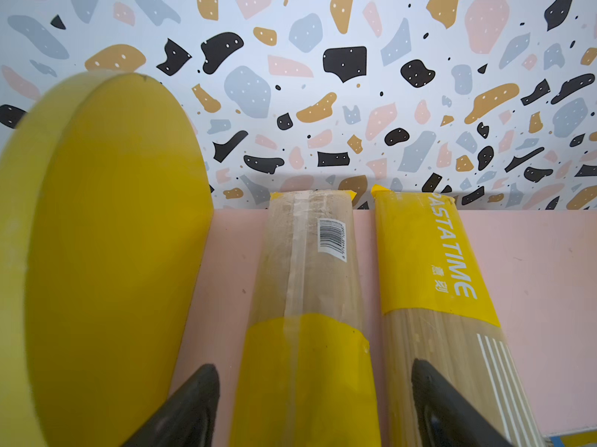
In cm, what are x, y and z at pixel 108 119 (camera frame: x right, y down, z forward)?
(-7.7, -3.9, 11.0)

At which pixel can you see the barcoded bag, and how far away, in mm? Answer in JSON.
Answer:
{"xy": [309, 270], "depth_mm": 168}

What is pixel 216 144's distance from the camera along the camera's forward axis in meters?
0.376

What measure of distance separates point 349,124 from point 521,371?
0.323 m

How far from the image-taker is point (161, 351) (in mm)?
144

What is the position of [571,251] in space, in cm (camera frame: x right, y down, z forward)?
(28.1, 2.7, 23.7)

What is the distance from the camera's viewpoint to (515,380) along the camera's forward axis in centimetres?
13.3

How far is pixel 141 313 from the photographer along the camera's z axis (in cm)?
12.6

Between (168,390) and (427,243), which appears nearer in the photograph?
(168,390)

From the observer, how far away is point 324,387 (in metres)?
0.119

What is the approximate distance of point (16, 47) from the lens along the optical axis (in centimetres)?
29.6

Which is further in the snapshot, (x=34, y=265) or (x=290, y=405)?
(x=290, y=405)

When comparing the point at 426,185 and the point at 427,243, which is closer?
the point at 427,243

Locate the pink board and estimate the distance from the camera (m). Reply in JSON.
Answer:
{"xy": [564, 310], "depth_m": 0.189}

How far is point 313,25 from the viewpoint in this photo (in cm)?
29.8

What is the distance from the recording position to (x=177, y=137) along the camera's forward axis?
17.9 cm

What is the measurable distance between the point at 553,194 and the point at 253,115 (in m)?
0.588

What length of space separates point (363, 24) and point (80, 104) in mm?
310

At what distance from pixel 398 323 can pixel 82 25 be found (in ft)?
1.323
